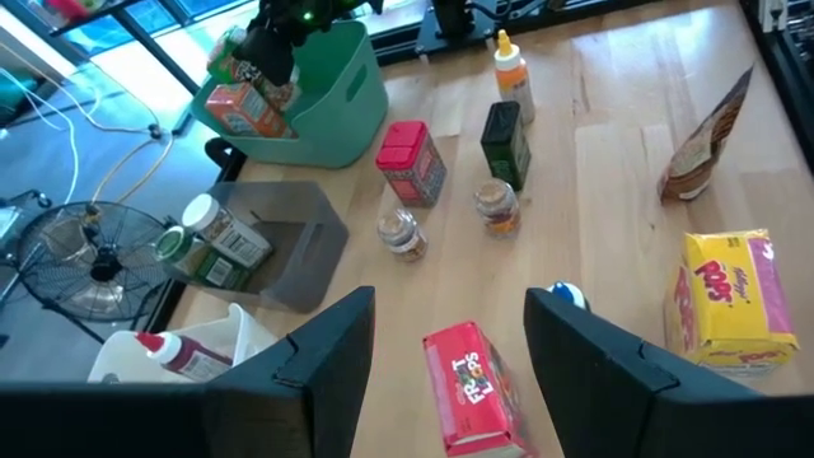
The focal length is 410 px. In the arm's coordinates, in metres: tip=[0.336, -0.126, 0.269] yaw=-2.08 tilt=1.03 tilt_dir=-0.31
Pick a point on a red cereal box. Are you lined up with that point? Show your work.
Red cereal box: pixel (477, 389)
Where the gripper would land if lowered straight down: below the image
Offset right in the image ≈ -0.021 m
Offset up in the image ≈ 0.021 m
Image right, in the arm's axes = (cos(yaw), sin(yaw)) = (cos(-2.08), sin(-2.08)) = (-0.487, -0.873)
Image up, in the arm's axes = (-sin(yaw), cos(yaw)) = (0.873, -0.487)
Move = offset right × image right + offset up × image up = -0.021 × (-0.487, -0.873) + 0.021 × (0.873, -0.487) = (0.029, 0.008) m
New position = tip + move = (0.336, -0.126) + (0.029, 0.008) = (0.365, -0.118) m
Length of the move = √(0.029² + 0.008²) = 0.030 m
Lined up (within 0.02 m)? 0.030 ≥ 0.02, so no
